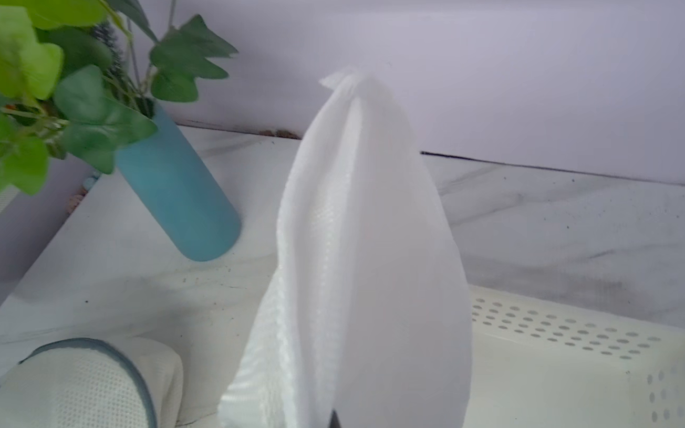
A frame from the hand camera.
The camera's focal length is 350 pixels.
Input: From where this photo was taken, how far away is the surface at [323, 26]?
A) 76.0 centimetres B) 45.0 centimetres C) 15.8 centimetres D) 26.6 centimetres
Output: B
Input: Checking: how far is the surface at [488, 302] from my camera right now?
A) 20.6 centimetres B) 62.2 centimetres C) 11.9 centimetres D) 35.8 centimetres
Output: D
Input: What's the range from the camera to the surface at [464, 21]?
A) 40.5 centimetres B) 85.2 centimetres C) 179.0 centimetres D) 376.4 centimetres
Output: A
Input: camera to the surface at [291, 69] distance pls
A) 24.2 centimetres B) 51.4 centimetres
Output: B
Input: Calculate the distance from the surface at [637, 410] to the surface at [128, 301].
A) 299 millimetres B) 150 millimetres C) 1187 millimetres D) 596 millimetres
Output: D
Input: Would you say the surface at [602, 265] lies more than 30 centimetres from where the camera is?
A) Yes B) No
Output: A
